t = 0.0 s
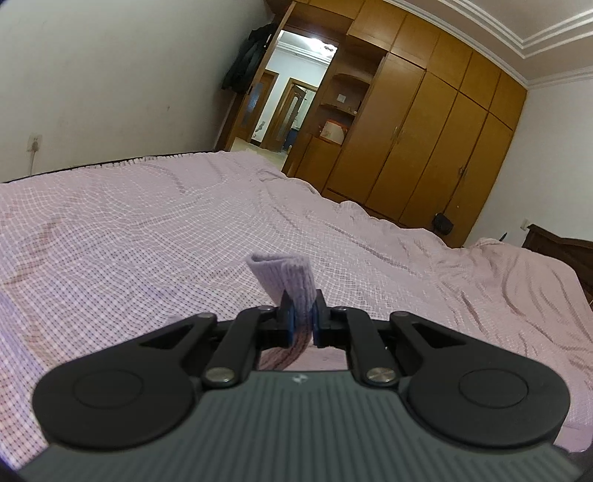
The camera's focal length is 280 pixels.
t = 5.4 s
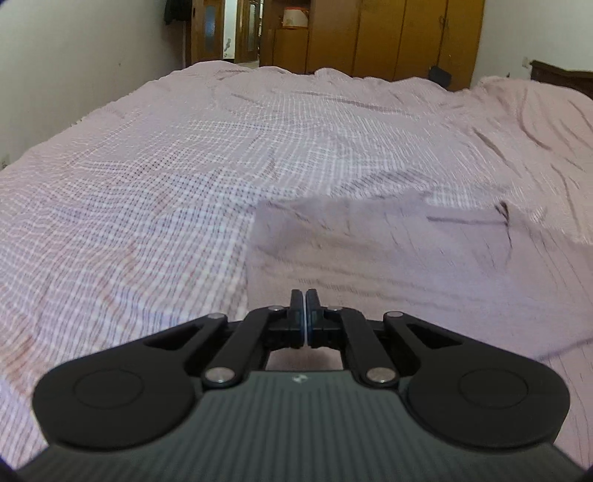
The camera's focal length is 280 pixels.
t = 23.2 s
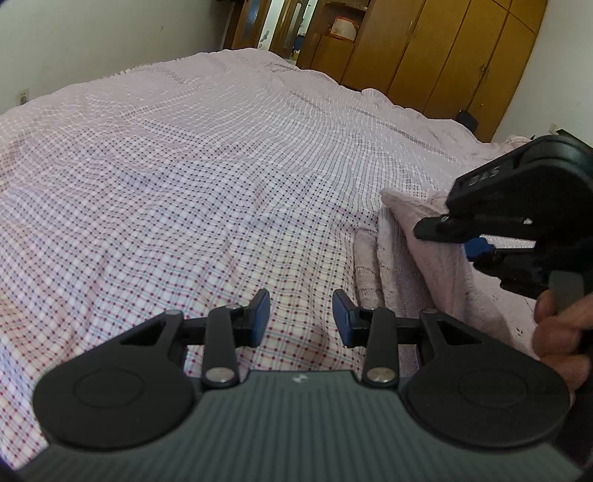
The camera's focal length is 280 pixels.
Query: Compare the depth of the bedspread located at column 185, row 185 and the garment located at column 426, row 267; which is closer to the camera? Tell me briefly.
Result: The garment is the nearer one.
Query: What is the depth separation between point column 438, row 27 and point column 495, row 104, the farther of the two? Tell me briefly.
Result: 0.3 metres behind.
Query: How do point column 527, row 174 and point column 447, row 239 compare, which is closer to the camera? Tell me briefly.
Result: Should be point column 527, row 174.
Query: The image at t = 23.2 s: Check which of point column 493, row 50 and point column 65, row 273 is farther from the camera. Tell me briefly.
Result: Point column 493, row 50 is further.
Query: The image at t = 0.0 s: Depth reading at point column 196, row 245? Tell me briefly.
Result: 0.5 metres or so.
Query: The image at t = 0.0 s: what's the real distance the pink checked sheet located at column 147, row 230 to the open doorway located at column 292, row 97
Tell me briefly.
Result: I get 6.9 metres.
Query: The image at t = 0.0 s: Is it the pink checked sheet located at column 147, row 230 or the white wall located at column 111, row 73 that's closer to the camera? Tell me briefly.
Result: The pink checked sheet sits closer.
